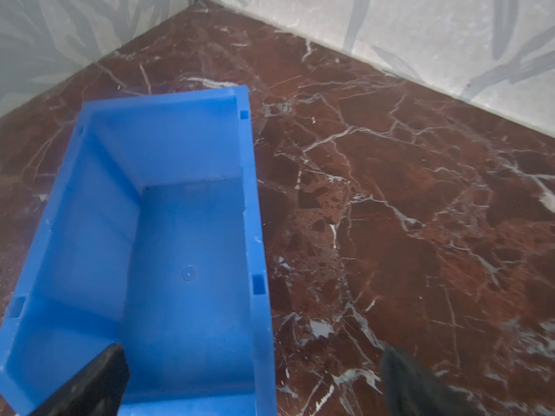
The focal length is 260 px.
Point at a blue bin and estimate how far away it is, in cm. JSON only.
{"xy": [143, 272], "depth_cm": 27.3}
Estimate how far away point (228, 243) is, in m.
0.282
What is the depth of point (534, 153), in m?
0.318
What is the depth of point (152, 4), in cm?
56.8
